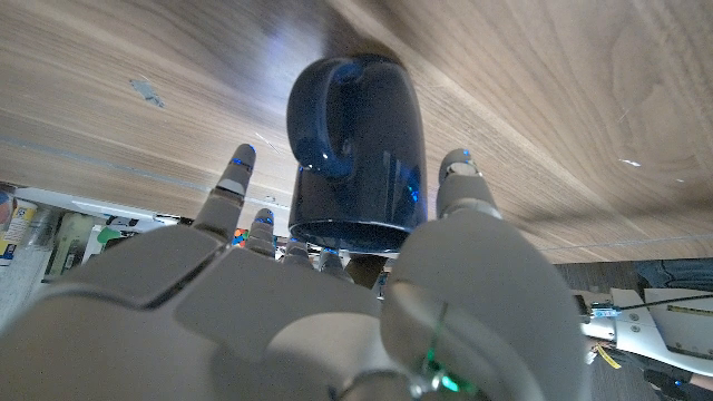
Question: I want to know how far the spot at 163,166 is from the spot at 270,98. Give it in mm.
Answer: 235

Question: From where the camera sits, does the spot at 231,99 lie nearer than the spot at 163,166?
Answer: Yes

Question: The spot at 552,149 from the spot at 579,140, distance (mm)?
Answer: 20

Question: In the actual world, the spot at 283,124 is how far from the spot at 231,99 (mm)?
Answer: 46

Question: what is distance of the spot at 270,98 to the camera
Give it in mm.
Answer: 200

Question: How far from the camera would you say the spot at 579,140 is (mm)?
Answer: 222

